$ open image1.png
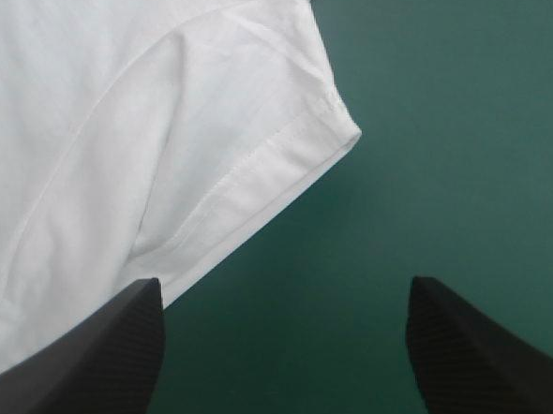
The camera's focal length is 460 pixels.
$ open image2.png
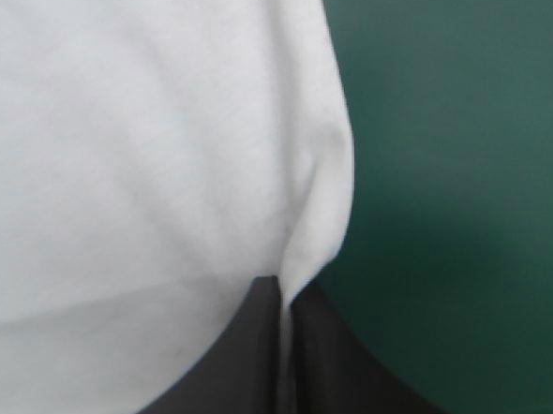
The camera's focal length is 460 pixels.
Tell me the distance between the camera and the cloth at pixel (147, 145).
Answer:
Roughly 122 millimetres
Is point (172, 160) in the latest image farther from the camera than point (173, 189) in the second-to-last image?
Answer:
No
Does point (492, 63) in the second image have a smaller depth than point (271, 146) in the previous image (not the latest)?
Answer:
Yes
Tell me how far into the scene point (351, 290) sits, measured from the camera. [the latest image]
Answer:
Roughly 132 millimetres
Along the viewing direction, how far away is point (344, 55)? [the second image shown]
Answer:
Roughly 115 millimetres
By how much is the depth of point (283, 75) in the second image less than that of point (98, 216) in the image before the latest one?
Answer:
103 millimetres
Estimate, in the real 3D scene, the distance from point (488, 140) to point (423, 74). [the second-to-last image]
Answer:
Roughly 43 millimetres
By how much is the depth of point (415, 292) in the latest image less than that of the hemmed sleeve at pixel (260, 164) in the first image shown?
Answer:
83 millimetres
